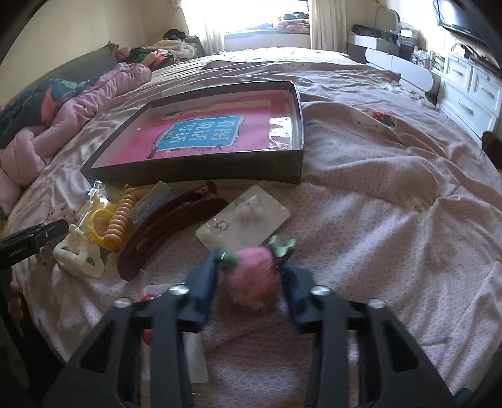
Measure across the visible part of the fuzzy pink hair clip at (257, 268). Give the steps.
True span: about 3.5 cm
Edges: (219, 257), (280, 276)
Apparent span = sqrt((280 - 219)^2 + (276 - 257)^2) = 64 px
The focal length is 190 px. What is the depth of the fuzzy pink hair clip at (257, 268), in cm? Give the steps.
Distance = focal length * true span / apparent span = 190 * 3.5 / 64 = 10.4 cm
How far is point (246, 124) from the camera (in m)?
0.257
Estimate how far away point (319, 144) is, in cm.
20.4
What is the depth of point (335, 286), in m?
0.099
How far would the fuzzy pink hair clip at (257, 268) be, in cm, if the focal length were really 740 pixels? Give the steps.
Distance = focal length * true span / apparent span = 740 * 3.5 / 64 = 40.5 cm
